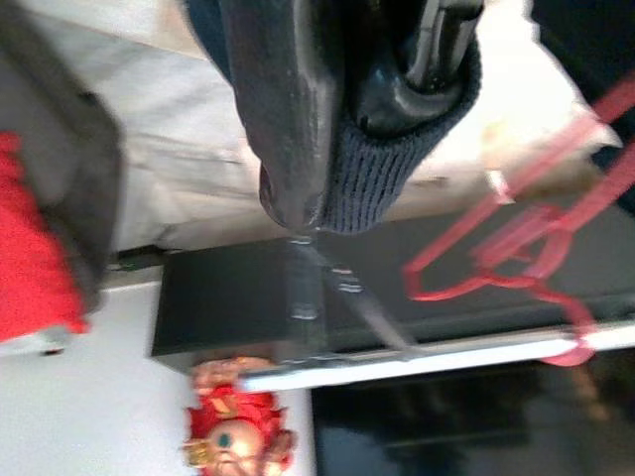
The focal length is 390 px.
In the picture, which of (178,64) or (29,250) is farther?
(178,64)

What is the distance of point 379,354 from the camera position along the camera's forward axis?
0.356 metres

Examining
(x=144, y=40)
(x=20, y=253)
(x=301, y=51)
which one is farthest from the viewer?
(x=144, y=40)

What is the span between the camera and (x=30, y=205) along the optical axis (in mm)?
667

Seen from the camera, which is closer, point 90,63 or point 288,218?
point 288,218

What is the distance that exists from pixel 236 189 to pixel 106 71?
0.525m

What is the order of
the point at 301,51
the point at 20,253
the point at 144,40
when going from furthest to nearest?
1. the point at 144,40
2. the point at 20,253
3. the point at 301,51

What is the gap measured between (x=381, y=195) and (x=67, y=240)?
2.806ft

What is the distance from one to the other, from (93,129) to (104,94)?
0.458 feet

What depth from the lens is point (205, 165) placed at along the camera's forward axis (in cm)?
126.6

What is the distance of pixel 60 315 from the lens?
70.6 cm

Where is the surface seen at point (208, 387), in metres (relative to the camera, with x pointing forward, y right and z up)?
(1.146, -0.311, -0.412)

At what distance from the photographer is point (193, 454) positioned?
1.071 meters

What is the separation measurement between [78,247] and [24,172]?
0.181 meters

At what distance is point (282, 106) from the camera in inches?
3.17

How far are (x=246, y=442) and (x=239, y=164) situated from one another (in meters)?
0.823

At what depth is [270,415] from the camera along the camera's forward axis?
3.742ft

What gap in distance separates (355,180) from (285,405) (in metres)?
1.389

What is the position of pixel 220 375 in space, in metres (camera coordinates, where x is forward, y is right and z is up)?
(1.137, -0.274, -0.374)

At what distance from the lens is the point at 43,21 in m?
0.884

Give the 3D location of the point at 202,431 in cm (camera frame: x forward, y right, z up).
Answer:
(112.9, -32.4, -53.4)

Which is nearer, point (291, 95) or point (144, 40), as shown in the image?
point (291, 95)

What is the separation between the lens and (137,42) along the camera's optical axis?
0.927 meters
